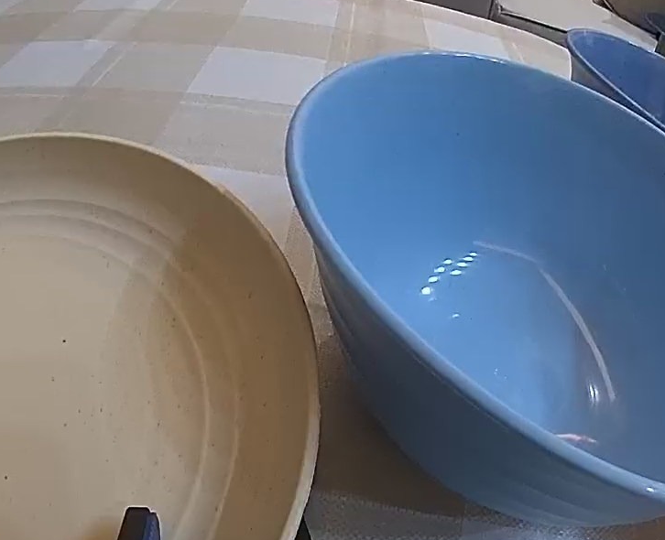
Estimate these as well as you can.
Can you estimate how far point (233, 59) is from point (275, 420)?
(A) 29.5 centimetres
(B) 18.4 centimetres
(A) 29.5 centimetres

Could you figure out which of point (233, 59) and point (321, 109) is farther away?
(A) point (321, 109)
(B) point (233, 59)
(B) point (233, 59)

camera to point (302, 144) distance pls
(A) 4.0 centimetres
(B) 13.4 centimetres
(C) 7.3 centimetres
(B) 13.4 centimetres

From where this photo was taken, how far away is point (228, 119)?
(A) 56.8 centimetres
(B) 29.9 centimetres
(B) 29.9 centimetres

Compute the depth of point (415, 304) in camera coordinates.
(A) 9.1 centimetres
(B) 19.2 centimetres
(B) 19.2 centimetres

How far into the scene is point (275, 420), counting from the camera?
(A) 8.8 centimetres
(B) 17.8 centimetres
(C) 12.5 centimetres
(C) 12.5 centimetres

